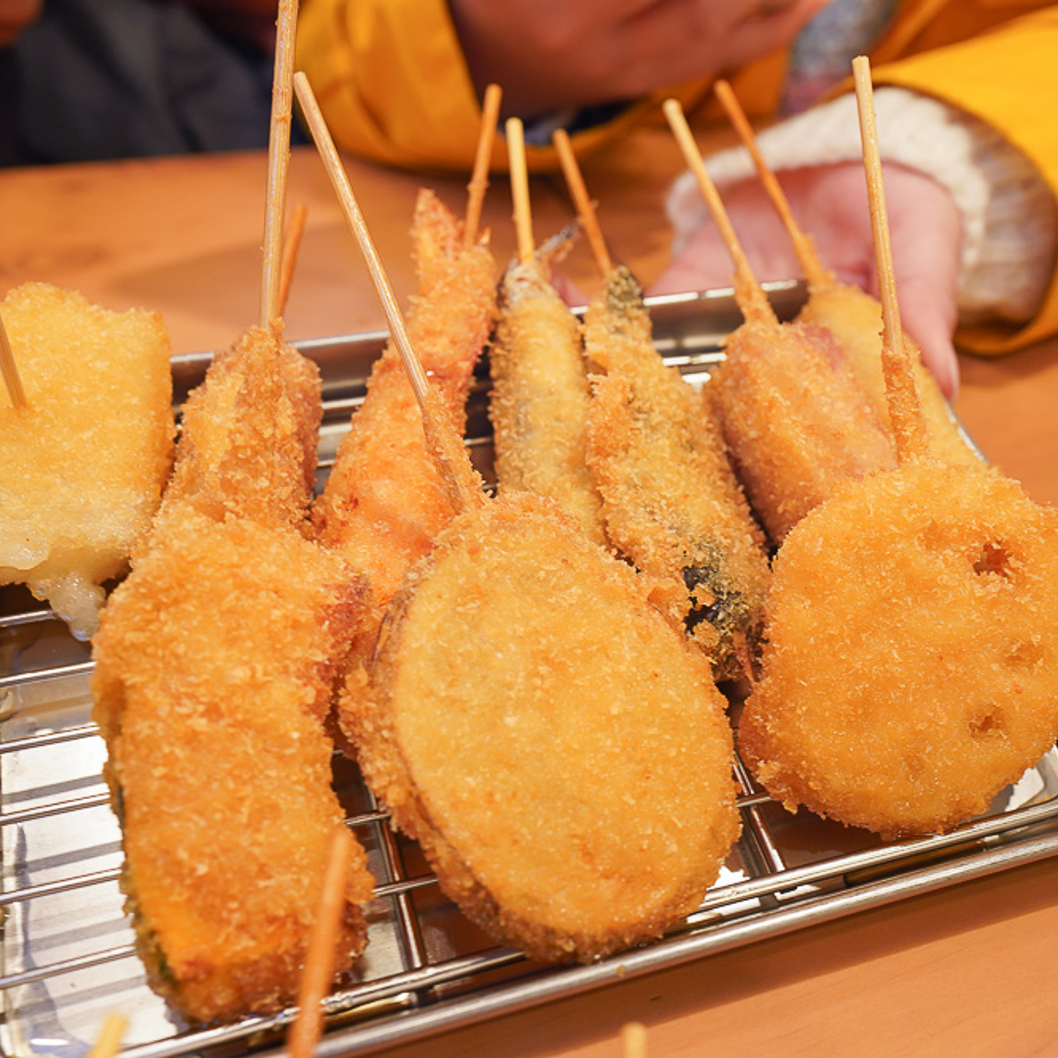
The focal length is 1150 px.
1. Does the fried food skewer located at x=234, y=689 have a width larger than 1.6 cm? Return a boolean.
true
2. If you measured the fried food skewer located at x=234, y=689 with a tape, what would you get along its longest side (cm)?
13
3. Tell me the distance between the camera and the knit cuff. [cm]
26
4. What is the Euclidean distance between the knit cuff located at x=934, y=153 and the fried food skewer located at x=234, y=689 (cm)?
20
